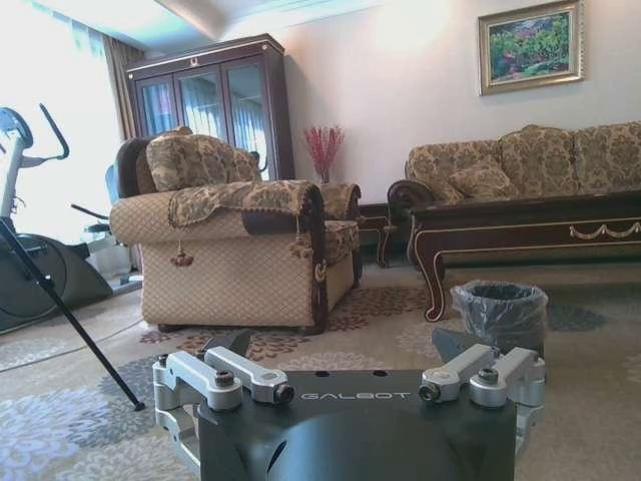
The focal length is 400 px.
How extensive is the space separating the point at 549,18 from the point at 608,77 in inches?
26.73

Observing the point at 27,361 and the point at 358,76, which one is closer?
the point at 27,361

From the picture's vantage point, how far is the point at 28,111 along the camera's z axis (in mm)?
3131

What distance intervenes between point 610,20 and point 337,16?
2257 mm

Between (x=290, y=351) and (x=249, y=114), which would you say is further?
(x=249, y=114)

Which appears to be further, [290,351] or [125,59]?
[125,59]

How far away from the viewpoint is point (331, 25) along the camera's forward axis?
371.9 centimetres

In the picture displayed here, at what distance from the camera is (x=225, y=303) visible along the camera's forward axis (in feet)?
5.817

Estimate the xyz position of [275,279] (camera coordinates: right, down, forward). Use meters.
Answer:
(-0.201, 0.143, 1.717)

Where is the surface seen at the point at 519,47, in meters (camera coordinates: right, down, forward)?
(1.661, -1.675, 3.303)

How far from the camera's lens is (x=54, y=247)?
2447 mm

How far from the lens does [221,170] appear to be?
2129 millimetres

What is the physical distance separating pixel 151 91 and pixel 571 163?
12.544 feet

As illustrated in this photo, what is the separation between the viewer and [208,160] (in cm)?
201.6

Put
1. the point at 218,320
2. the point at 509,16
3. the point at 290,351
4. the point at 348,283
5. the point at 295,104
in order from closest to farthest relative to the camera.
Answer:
the point at 290,351 → the point at 218,320 → the point at 348,283 → the point at 509,16 → the point at 295,104

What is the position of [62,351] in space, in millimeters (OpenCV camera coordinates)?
(-1189, 481, 1792)

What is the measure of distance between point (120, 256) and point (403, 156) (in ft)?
9.651

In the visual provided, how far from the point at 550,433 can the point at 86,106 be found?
4.260 meters

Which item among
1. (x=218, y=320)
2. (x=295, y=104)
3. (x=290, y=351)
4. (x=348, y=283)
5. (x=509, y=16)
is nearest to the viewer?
(x=290, y=351)

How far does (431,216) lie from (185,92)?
304.8cm

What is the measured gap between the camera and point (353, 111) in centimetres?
376.7

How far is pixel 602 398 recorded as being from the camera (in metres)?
1.040

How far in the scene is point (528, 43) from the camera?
327.9 cm
